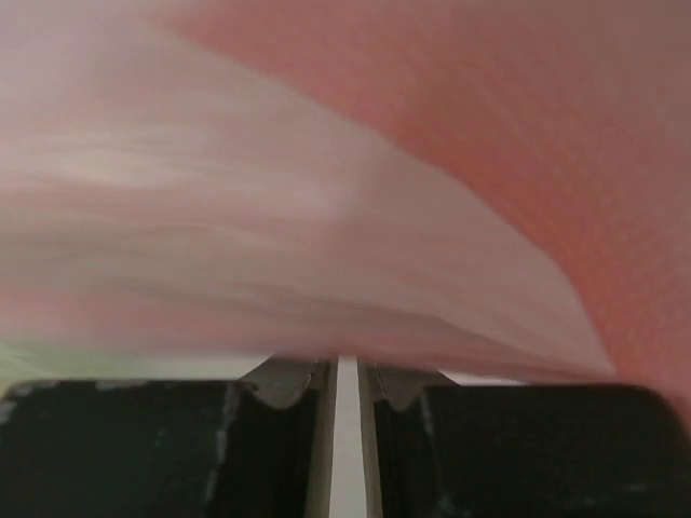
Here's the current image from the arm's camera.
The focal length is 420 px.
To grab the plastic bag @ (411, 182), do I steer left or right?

right

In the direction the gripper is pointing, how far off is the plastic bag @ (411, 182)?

6.0 centimeters

